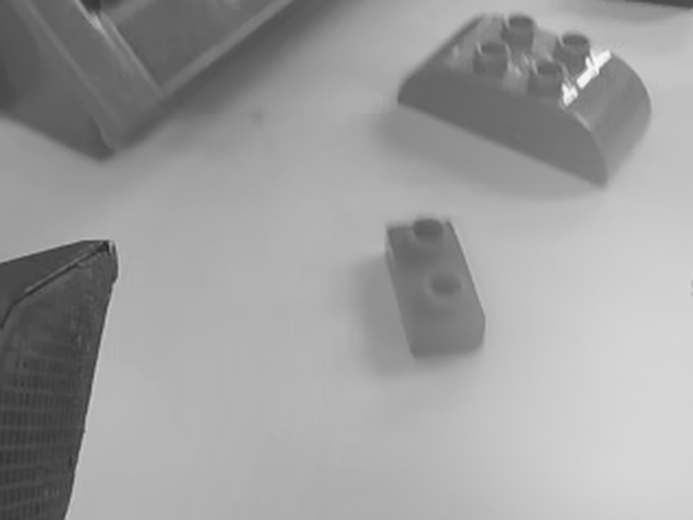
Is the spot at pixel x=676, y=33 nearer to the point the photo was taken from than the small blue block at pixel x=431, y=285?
No

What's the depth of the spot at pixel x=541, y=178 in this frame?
Roughly 23.8 cm.

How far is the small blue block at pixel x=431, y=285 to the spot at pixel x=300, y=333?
Estimated: 3.4 cm.

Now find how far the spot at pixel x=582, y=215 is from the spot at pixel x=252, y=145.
Estimated: 9.4 cm.

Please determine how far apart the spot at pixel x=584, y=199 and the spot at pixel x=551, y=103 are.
About 2.8 cm.

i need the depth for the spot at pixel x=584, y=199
It's roughly 23.1 cm from the lens.

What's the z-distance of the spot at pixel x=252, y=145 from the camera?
I'd estimate 24.9 cm.

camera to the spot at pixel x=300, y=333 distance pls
Roughly 20.3 cm from the viewpoint.

